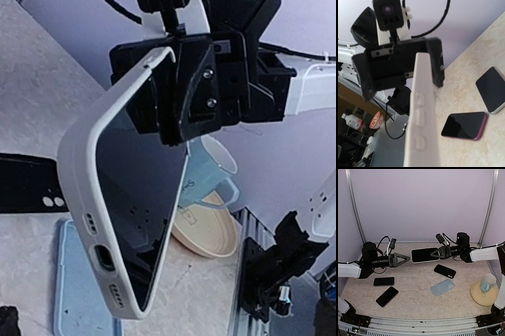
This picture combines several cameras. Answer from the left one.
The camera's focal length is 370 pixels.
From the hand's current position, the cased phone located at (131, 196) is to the left.
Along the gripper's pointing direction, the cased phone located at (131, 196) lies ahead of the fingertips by 38 millimeters.
